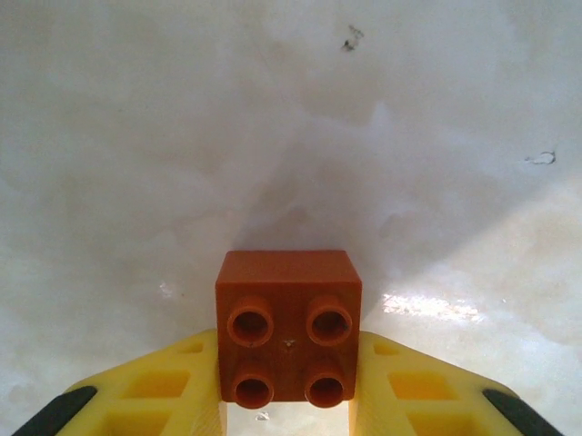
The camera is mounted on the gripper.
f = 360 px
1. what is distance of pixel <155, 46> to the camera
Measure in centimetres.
8.1 centimetres, roughly.
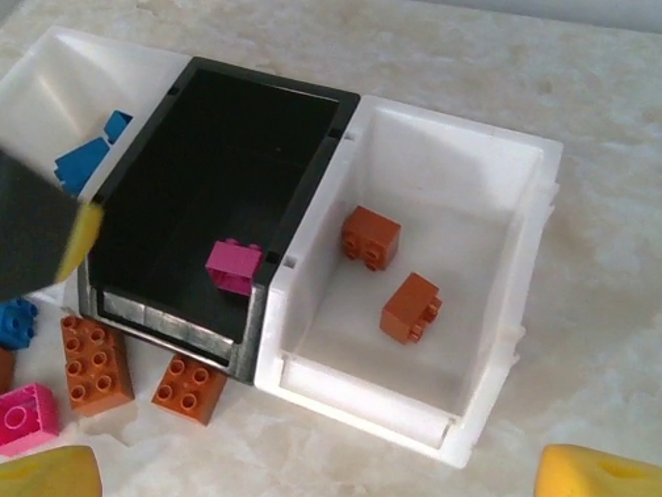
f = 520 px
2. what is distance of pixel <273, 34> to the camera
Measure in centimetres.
47.7 centimetres, roughly.
